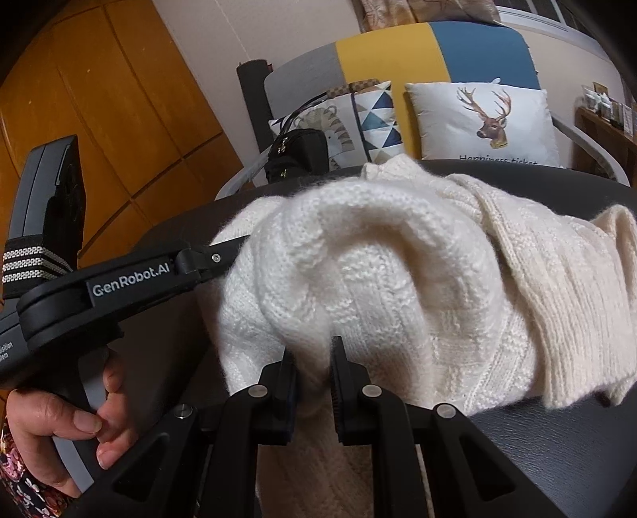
- Looking at this photo, is the sweater at 378,271 or the spot at 410,122 farther from where the picture was taken?
- The spot at 410,122 is farther.
- Report the depth value at the spot at 139,116. (in mm)
- The depth is 806 millimetres.
- From where the camera stands, is the spot at 177,136 or the spot at 402,94 closer?
- Looks like the spot at 402,94.
- How far off is the sweater at 378,271 from the spot at 402,94 in mm?
- approx 856 millimetres
- I need to know: is the spot at 350,154 nearer the camera than the spot at 488,452 is?
- no
